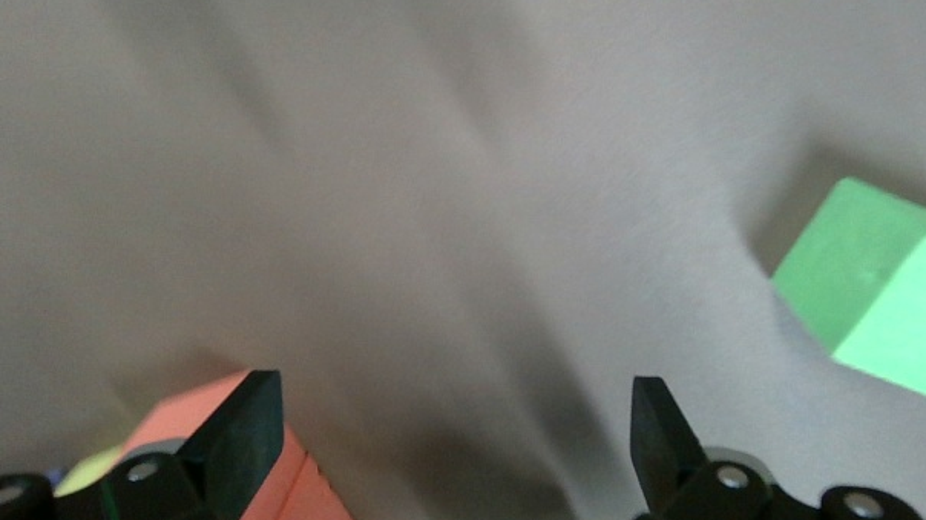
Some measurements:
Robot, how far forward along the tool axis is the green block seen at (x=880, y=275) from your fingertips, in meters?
0.056 meters
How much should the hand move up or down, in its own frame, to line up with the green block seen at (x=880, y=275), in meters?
Up by 0.023 meters
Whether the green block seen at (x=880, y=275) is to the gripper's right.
Yep
